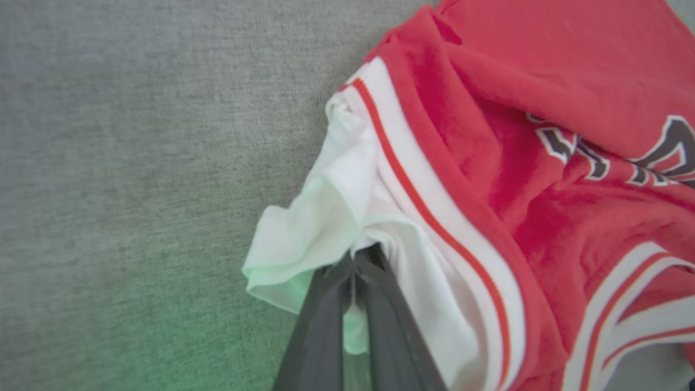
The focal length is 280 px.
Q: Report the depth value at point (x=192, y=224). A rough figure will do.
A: 4in
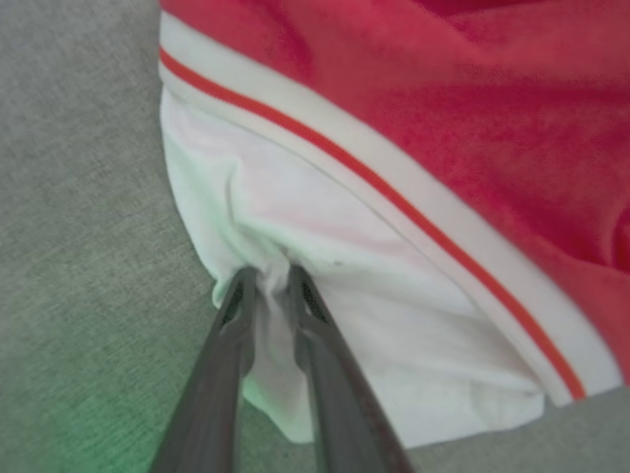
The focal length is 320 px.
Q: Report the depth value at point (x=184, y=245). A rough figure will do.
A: 3in
